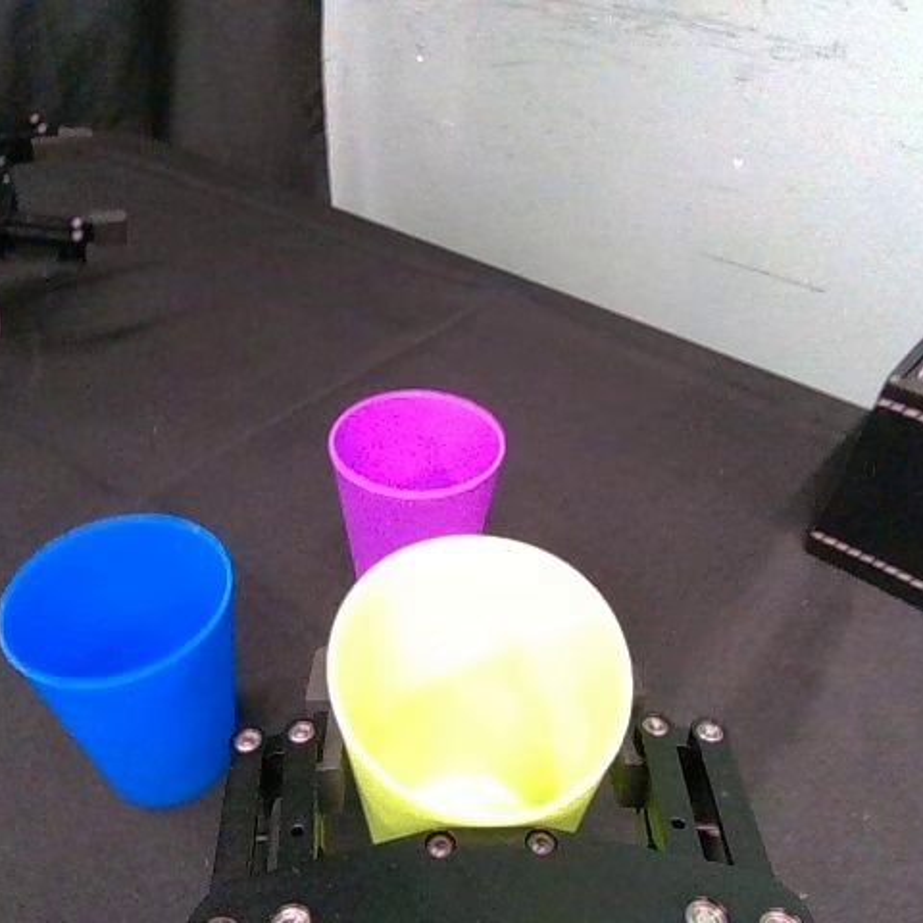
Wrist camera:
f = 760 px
Find the true width of the blue cup at (114, 620).
Options: 4.6 inches | 3.3 inches | 6.5 inches | 2.4 inches

2.4 inches

how long the blue cup at (114, 620) in real life
Options: 9.2 inches | 5.6 inches | 3.4 inches

3.4 inches

Any idea how far the purple cup at (418, 456) is from the blue cup at (114, 620)?
Options: 10.5 inches | 5.2 inches

5.2 inches

Can you tell me whether the purple cup at (418, 456) or the blue cup at (114, 620) is closer to the camera?
Options: the blue cup | the purple cup

the blue cup

